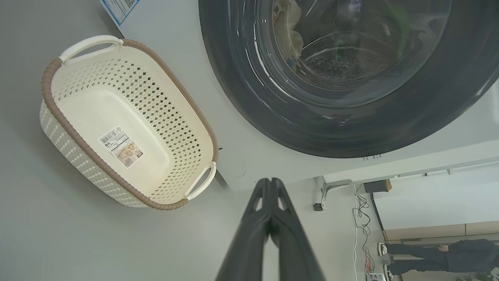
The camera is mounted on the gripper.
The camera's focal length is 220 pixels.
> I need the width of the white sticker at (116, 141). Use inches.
Probably around 1.9 inches.
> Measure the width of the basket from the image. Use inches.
About 11.6 inches.
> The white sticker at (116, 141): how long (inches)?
About 3.2 inches.
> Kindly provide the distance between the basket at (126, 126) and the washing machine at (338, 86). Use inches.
Roughly 18.6 inches.
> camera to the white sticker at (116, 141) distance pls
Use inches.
It's 17.8 inches away.
